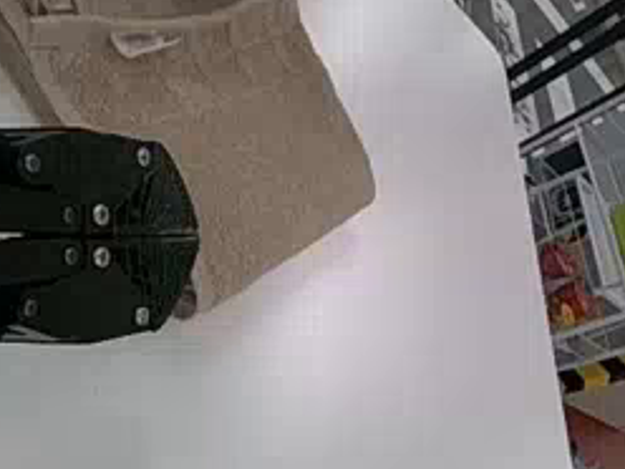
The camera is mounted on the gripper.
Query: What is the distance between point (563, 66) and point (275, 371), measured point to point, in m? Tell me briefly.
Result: The distance of point (563, 66) from point (275, 371) is about 2.346m.
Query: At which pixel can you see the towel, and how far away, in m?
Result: (253, 122), 0.342m
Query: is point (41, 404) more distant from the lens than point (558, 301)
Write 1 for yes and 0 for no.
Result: 0
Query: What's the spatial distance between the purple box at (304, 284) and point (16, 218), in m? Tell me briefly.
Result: This image doesn't seem to have a purple box in it.
